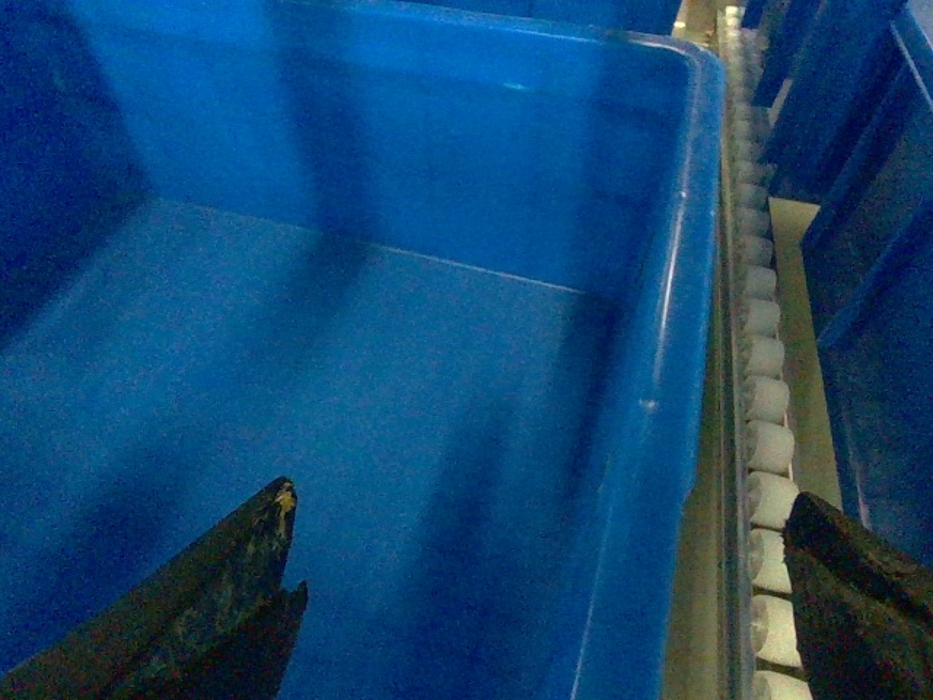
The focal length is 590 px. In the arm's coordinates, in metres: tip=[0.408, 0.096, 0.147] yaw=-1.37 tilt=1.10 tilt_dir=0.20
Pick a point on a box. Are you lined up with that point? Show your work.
Box: at (366, 366)
Spot straight below the gripper: (497, 638)
Error right in the image ≈ -0.076 m
Error up in the image ≈ 0.145 m
Image right, in the arm's axes = (cos(yaw), sin(yaw)) = (cos(-1.37), sin(-1.37)) = (0.199, -0.980)
Image up, in the arm's axes = (-sin(yaw), cos(yaw)) = (0.980, 0.199)
Move = error right · image right + error up · image up = -0.076 · (0.199, -0.980) + 0.145 · (0.980, 0.199) = (0.127, 0.103) m
Target = tip + move = (0.408, 0.096) + (0.127, 0.103) = (0.535, 0.199) m
Length of the move = √(0.127² + 0.103²) = 0.164 m
Lined up (within 0.02 m)? 0.164 ≥ 0.02, so no
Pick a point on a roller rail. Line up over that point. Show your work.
Roller rail: at (766, 395)
Spot straight below the gripper: (497, 638)
Error right in the image ≈ 0.169 m
Error up in the image ≈ 0.142 m
Image right, in the arm's axes = (cos(yaw), sin(yaw)) = (cos(-1.37), sin(-1.37)) = (0.199, -0.980)
Image up, in the arm's axes = (-sin(yaw), cos(yaw)) = (0.980, 0.199)
Move = error right · image right + error up · image up = 0.169 · (0.199, -0.980) + 0.142 · (0.980, 0.199) = (0.173, -0.137) m
Target = tip + move = (0.408, 0.096) + (0.173, -0.137) = (0.581, -0.041) m
Length of the move = √(0.173² + (-0.137)²) = 0.221 m
Already lined up (within 0.02 m)? 0.221 ≥ 0.02, so no
